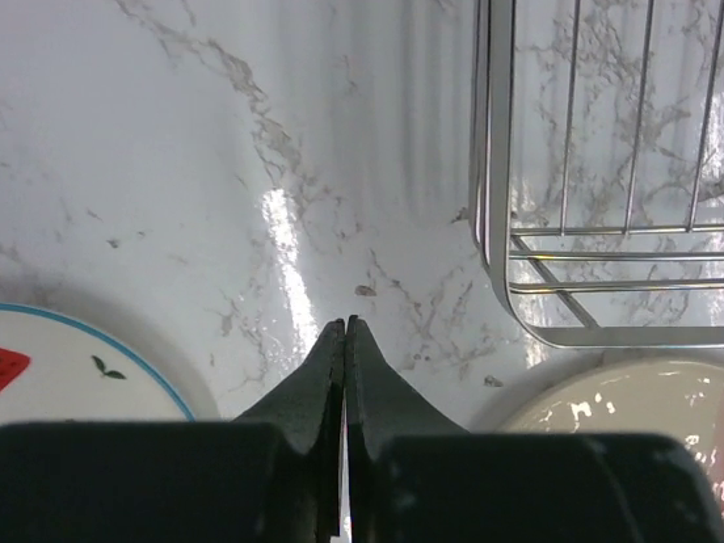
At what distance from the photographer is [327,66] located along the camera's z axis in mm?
233

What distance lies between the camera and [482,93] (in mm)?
239

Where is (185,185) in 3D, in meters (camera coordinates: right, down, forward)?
(-0.084, -0.041, 0.243)

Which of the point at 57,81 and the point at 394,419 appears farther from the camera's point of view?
the point at 57,81

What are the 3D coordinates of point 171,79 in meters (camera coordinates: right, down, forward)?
(-0.087, -0.088, 0.231)

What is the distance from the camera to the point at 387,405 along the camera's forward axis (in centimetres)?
8.4

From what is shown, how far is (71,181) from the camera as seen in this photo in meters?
0.240

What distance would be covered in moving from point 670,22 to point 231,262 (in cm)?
23.4

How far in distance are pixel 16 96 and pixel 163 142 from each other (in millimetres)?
69

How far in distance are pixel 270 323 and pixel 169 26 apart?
0.146 metres

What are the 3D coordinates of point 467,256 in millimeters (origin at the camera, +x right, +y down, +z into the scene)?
(53, -8, 259)

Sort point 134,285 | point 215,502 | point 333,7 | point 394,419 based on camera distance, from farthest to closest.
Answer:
1. point 134,285
2. point 333,7
3. point 394,419
4. point 215,502

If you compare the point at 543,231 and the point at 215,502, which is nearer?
the point at 215,502

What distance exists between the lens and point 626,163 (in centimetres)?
25.0

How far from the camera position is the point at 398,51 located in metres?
0.232

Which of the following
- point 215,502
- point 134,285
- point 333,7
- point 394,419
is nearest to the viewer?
point 215,502

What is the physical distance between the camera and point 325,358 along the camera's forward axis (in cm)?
10.8

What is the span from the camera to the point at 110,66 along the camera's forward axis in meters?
0.228

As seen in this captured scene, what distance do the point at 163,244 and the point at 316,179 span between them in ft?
0.270

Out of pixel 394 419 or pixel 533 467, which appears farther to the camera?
pixel 394 419

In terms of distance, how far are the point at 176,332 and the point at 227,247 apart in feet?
0.174

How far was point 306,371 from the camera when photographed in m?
0.102

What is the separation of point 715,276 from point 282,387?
263 mm
